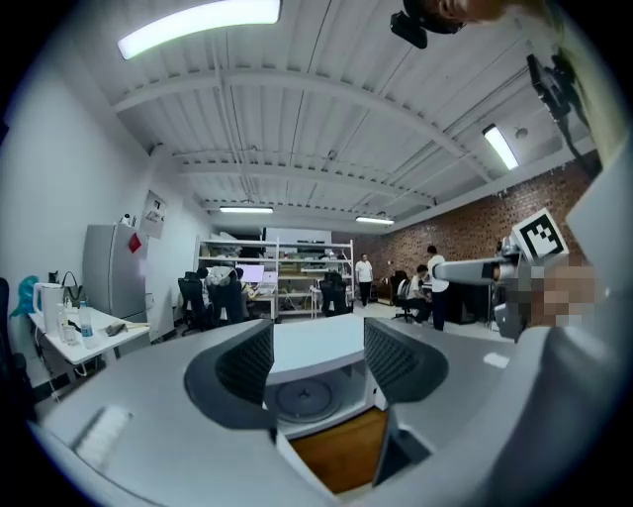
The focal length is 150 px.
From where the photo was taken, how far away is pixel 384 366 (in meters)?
0.066

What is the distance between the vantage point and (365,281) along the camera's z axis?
11.596ft

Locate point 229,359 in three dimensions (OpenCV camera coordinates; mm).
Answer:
(-42, 54, 52)

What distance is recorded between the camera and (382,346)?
2.82 inches

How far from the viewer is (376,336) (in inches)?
3.09

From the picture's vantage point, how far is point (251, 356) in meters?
0.065

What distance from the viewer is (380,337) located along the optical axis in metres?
0.075

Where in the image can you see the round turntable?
(302, 395)

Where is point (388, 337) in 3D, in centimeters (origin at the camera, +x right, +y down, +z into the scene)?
(3.7, 5.0, 6.9)

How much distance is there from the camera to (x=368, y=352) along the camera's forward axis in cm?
8.4

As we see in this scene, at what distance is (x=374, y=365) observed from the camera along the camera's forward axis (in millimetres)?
74
